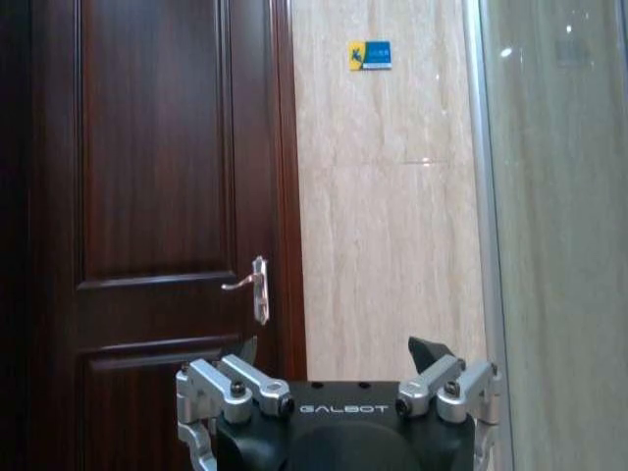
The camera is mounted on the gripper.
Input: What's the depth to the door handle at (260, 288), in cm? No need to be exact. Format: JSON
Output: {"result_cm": 93}
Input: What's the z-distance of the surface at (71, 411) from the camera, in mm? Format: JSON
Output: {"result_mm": 871}
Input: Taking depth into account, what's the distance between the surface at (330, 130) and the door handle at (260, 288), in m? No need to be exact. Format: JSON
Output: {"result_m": 0.39}
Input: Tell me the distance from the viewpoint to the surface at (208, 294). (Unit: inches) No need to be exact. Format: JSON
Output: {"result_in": 36}
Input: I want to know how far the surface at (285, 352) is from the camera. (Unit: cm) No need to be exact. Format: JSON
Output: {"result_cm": 83}
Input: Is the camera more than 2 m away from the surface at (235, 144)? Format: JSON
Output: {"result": false}
